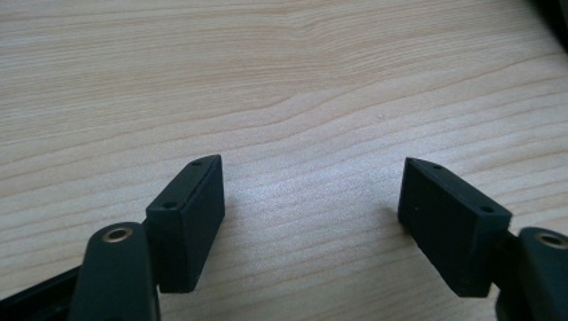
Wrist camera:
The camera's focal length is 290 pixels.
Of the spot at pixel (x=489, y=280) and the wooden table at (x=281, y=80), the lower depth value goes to the spot at pixel (x=489, y=280).
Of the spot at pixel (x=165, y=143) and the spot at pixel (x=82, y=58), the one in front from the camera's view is the spot at pixel (x=165, y=143).
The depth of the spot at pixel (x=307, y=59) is 15.2 centimeters.
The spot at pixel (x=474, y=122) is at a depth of 13.5 centimeters.
